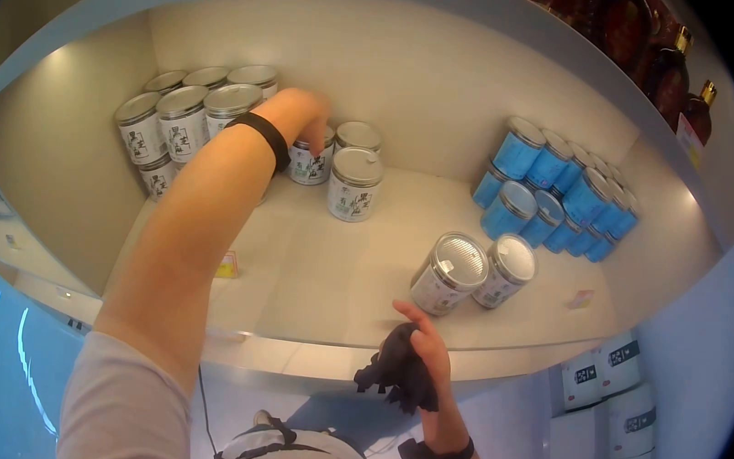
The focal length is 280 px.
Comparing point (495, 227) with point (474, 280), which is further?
point (495, 227)

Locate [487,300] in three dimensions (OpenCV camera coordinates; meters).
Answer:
(0.194, 0.109, 0.410)

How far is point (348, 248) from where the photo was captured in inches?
17.60

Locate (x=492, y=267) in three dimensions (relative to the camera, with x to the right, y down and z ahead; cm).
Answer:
(18.5, 5.2, 38.0)

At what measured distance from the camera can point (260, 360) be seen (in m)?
0.597

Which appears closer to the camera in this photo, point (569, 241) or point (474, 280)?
point (474, 280)

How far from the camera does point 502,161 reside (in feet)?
1.582

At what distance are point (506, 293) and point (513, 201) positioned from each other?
0.581 ft

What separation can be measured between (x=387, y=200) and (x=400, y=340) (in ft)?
0.915

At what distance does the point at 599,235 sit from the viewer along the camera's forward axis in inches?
19.39

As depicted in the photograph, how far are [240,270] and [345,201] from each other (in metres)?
0.193

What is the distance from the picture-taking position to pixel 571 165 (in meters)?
0.466

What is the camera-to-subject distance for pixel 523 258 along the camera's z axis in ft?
1.229

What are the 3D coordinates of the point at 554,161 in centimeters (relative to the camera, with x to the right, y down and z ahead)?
(37.4, -14.2, 45.7)

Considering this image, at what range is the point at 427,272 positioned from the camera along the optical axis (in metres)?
0.365

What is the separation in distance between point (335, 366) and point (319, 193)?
18.09 inches

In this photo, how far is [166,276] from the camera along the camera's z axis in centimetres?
14.5

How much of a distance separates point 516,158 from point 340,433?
4.881 ft

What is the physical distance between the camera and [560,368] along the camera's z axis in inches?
58.63

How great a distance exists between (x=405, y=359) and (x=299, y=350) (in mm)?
456
